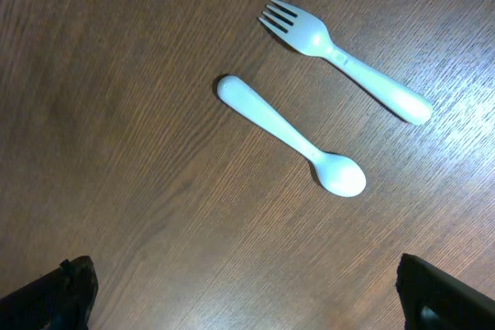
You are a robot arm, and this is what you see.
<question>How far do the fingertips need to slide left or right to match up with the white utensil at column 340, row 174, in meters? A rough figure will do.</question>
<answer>0.09 right</answer>
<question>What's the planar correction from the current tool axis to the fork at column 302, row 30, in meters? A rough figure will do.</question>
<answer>0.05 right and 0.07 up</answer>
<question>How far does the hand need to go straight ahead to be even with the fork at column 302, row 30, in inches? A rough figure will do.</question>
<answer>7</answer>
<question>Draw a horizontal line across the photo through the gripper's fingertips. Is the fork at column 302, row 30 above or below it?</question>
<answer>above</answer>
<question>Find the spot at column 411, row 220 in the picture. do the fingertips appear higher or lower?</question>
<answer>lower</answer>
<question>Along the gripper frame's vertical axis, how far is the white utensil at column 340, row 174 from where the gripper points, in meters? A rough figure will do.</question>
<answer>0.05 down</answer>
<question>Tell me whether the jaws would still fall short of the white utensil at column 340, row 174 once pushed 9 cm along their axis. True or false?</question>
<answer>true</answer>
